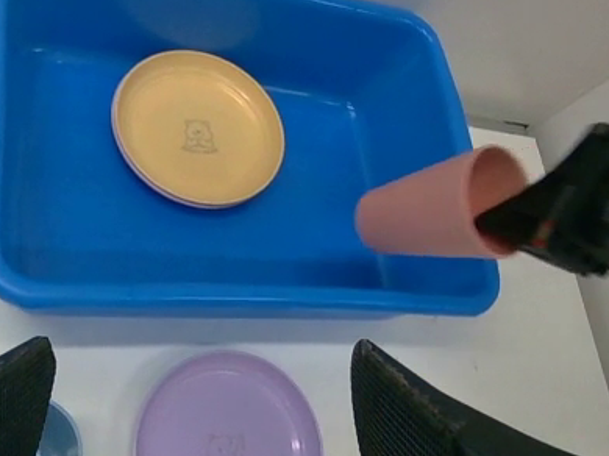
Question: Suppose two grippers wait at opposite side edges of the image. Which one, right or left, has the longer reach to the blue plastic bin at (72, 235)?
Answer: right

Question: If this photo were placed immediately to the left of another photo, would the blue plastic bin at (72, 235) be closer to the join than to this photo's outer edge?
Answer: no

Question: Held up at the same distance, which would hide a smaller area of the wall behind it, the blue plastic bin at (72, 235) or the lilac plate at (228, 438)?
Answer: the lilac plate

